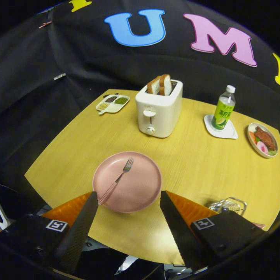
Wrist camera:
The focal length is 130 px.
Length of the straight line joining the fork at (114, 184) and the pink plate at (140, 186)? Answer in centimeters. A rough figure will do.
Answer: 7 centimeters
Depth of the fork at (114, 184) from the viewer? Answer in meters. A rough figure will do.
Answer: 0.33 meters
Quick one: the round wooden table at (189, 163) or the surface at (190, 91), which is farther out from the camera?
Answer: The surface at (190, 91)
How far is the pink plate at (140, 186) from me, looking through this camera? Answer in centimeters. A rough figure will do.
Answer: 33 centimeters
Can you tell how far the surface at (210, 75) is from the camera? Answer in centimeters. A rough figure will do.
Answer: 49 centimeters
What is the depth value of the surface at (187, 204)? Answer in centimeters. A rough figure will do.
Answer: 10 centimeters
